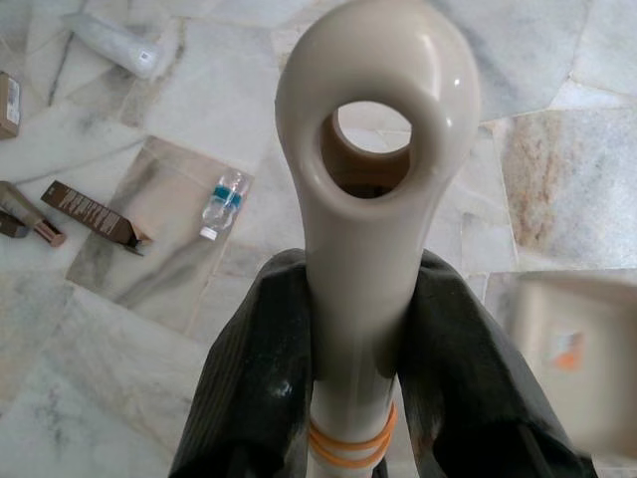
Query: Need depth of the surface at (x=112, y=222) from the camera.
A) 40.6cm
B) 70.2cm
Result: B) 70.2cm
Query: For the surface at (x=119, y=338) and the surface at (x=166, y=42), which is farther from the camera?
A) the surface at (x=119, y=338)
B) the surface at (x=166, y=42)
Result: B) the surface at (x=166, y=42)
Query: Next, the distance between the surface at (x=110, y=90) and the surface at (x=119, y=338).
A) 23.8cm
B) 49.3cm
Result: B) 49.3cm
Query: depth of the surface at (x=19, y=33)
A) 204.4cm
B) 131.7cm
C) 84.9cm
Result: C) 84.9cm
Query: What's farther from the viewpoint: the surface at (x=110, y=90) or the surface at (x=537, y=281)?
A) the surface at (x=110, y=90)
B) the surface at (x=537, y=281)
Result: A) the surface at (x=110, y=90)
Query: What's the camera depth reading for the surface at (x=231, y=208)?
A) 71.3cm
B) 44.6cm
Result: A) 71.3cm
